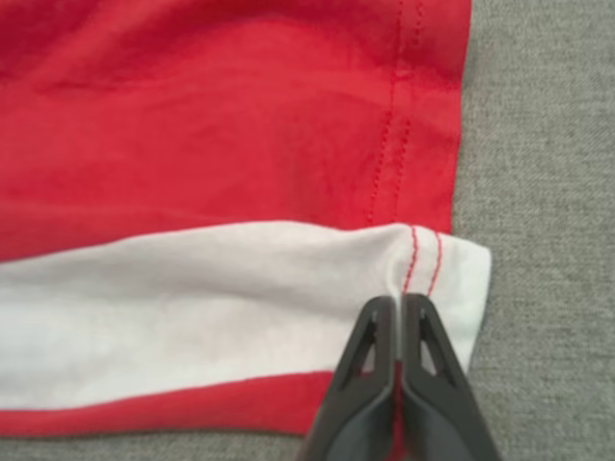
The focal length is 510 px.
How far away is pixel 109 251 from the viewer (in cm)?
11.4

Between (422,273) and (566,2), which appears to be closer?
(422,273)

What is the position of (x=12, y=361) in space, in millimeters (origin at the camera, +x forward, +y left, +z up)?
(113, 60, -28)

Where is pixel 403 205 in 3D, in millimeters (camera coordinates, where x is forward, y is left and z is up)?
(112, -21, 6)

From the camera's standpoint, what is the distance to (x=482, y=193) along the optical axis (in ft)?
0.370

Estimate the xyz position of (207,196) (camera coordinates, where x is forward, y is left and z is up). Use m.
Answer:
(0.120, 0.022, 0.007)

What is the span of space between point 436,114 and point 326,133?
0.027 metres

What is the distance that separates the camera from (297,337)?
0.101 metres

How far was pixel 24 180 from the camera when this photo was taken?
140 millimetres

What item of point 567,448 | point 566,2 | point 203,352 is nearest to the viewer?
point 567,448

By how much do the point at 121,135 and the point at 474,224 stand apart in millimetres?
92

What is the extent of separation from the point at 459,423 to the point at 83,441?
78mm

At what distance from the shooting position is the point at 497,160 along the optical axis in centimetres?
11.7

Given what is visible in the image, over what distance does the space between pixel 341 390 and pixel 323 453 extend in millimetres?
12

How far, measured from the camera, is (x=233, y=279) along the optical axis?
0.106 meters

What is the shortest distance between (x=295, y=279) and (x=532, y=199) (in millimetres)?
55

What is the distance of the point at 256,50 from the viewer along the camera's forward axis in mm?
138

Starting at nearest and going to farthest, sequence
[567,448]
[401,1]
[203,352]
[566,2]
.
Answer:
[567,448], [203,352], [401,1], [566,2]

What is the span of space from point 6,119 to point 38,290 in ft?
0.212

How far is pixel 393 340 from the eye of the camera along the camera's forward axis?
0.085 metres

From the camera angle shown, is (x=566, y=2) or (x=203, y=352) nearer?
(x=203, y=352)

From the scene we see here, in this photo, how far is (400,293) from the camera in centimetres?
9.6

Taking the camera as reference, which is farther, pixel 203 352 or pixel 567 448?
pixel 203 352
